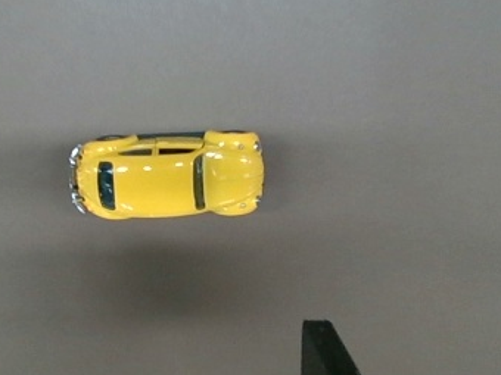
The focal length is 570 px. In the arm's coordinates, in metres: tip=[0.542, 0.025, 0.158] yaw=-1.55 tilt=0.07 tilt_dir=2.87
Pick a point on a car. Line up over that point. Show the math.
Car: pixel (167, 175)
Where the gripper would land: (156, 196)
Gap right in the picture ≈ 0.006 m
Gap up in the picture ≈ 0.011 m
Picture right, in the arm's axes = (cos(yaw), sin(yaw)) = (cos(-1.55), sin(-1.55)) = (0.021, -1.000)
Picture up, in the arm's axes = (-sin(yaw), cos(yaw)) = (1.000, 0.021)
Move = gap right · picture right + gap up · picture up = 0.006 · (0.021, -1.000) + 0.011 · (1.000, 0.021) = (0.011, -0.006) m
Target = tip + move = (0.542, 0.025) + (0.011, -0.006) = (0.553, 0.019) m
Length of the move = √(0.011² + (-0.006)²) = 0.013 m
Lined up already (within 0.02 m)? 0.013 < 0.02, so yes
